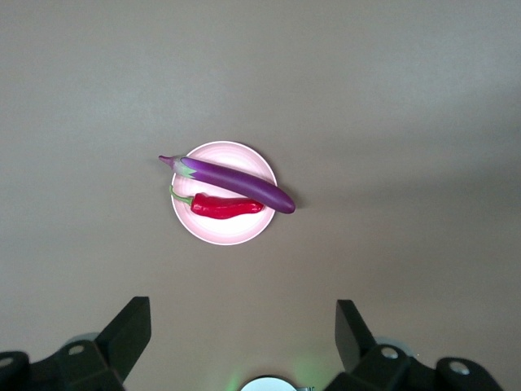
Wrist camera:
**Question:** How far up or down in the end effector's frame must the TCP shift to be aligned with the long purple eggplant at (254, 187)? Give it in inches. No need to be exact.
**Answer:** Up: 2 in

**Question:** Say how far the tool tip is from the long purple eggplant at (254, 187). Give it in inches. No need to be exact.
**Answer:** Roughly 15 in

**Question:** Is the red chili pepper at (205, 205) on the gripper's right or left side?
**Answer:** Left

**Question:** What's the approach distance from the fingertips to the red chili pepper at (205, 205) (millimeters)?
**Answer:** Roughly 416 mm

